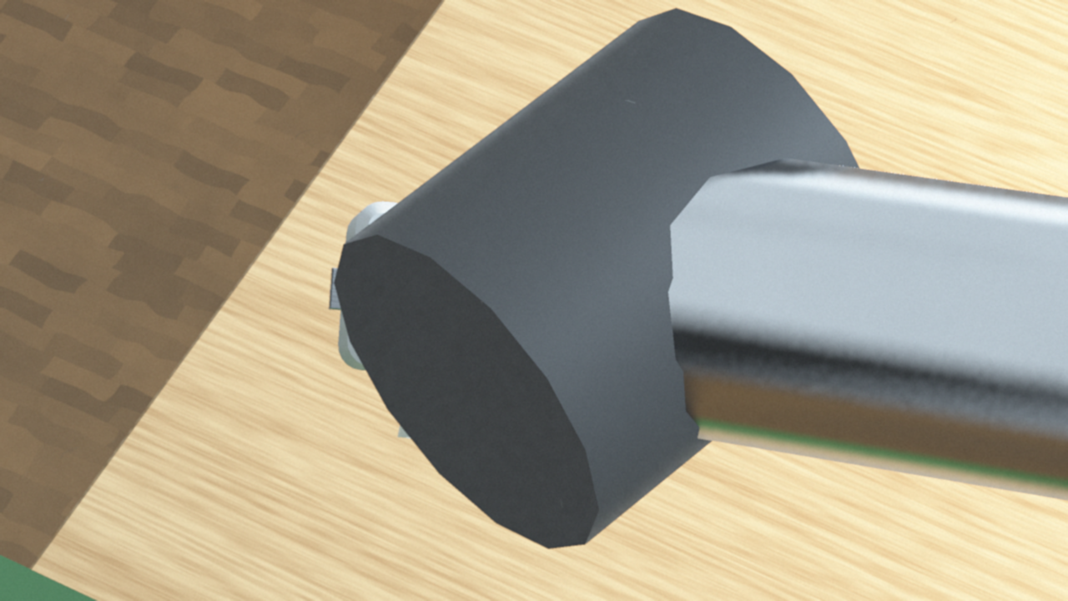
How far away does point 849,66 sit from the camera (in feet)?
6.865

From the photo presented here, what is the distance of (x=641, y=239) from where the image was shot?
48.76 inches

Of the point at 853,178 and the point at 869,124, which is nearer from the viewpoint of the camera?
the point at 853,178

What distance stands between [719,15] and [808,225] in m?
0.889

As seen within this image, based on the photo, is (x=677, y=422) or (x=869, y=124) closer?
(x=677, y=422)

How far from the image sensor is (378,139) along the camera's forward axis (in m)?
2.071

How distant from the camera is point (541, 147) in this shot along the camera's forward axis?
125.7 cm

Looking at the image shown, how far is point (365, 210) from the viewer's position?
1431 mm

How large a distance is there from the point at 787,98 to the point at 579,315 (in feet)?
0.296

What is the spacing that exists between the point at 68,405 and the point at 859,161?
36.59 inches

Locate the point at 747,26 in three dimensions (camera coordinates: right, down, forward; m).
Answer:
(0.097, -0.125, 2.107)

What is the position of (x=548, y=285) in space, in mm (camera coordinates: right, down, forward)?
(4, -4, 1227)

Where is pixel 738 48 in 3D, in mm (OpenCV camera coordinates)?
(56, -69, 1271)

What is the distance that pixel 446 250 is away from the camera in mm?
1231

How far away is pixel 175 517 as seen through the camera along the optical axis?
6.401 ft

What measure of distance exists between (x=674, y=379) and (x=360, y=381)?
75.9 cm

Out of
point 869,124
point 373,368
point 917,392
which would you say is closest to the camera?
point 917,392

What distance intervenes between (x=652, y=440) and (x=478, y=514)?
70.7 centimetres

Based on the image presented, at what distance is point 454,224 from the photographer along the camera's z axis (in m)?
1.239

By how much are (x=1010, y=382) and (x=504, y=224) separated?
0.469 ft

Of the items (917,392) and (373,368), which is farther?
(373,368)

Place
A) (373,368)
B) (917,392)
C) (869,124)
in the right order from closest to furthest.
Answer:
1. (917,392)
2. (373,368)
3. (869,124)

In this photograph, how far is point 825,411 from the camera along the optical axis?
4.030ft
